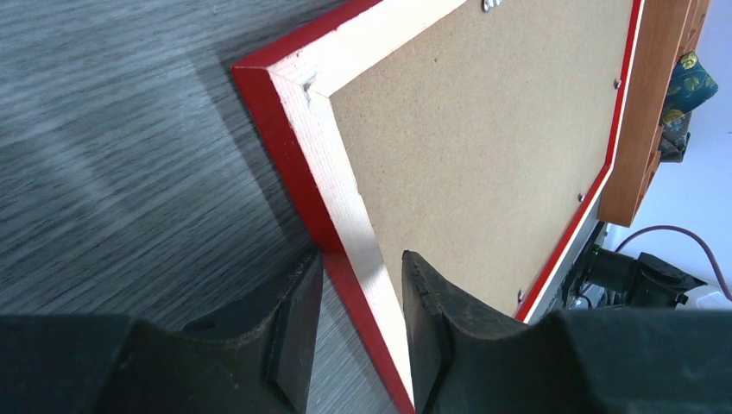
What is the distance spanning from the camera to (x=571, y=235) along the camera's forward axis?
445 millimetres

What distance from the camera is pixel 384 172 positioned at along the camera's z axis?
0.532ft

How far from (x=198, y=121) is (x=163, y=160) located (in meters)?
0.015

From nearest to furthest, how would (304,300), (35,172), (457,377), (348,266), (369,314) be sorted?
(457,377)
(35,172)
(304,300)
(348,266)
(369,314)

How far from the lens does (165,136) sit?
0.322 ft

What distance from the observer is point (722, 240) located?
0.761m

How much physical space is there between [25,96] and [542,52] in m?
0.282

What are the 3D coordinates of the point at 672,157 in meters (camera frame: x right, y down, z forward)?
(0.573, -0.097, 0.687)

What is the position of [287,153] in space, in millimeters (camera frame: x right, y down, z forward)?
(-25, -18, 118)

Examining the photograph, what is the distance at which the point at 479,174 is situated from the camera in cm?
23.7

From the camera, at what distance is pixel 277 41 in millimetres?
112

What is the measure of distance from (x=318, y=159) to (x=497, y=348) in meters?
0.087

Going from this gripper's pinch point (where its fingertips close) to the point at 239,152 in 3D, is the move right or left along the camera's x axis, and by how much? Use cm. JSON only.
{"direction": "left", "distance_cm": 3.7}

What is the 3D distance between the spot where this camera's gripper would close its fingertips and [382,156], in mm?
42

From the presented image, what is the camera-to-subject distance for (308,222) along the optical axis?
0.141 m

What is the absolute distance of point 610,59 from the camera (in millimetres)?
396

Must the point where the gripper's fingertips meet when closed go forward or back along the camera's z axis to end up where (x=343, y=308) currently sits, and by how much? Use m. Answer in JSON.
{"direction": "forward", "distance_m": 0.025}

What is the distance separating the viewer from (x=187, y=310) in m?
0.117

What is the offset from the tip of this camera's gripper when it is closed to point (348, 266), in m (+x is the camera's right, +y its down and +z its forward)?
(-0.004, 0.004, -0.002)

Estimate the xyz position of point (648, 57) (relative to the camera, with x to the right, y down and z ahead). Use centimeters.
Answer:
(35.5, -19.1, 46.2)

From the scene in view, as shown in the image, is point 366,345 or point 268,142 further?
point 366,345

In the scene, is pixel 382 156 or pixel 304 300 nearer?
pixel 304 300

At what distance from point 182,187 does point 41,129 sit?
0.109 feet

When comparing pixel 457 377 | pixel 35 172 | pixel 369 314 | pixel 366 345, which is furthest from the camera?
pixel 366 345

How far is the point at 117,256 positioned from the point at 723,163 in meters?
0.947

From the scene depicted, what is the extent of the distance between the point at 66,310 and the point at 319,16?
11.2 cm
